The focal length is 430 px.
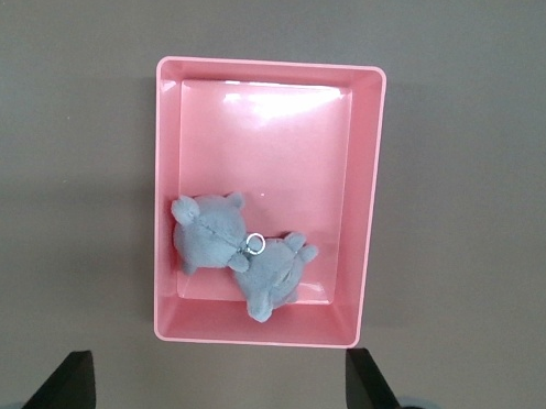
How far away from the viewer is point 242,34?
0.527m

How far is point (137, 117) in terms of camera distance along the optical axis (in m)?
0.538

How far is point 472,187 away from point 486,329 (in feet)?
0.680

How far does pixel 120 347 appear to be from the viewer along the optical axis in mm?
594

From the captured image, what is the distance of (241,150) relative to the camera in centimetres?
55.4

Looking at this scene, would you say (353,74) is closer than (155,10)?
Yes

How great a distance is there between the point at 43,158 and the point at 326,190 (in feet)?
1.231

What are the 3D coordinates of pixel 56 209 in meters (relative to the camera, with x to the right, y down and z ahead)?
(-0.291, 0.007, 0.554)

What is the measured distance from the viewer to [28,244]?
22.06 inches

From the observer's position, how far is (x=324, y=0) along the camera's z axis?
0.525m

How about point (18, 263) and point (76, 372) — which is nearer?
point (76, 372)

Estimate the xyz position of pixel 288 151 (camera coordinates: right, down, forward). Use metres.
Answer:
(0.020, -0.070, 0.557)

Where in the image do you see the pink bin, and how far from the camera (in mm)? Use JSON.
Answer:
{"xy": [268, 144], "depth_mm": 554}

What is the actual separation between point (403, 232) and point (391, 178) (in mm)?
76

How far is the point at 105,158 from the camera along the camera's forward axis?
1.790 feet

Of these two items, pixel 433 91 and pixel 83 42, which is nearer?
pixel 83 42

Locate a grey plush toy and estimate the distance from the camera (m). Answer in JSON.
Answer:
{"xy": [233, 251], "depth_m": 0.515}

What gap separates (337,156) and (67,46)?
37.0 cm

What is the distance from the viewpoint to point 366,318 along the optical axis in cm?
60.7
